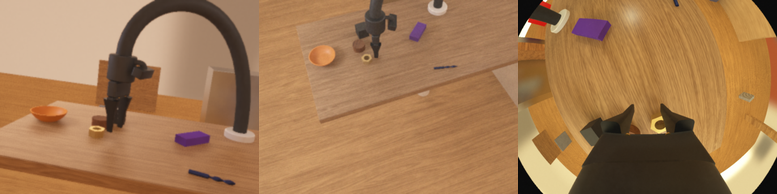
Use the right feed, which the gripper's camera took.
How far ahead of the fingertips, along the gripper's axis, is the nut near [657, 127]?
0.4 in
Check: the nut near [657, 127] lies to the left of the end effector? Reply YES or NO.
NO
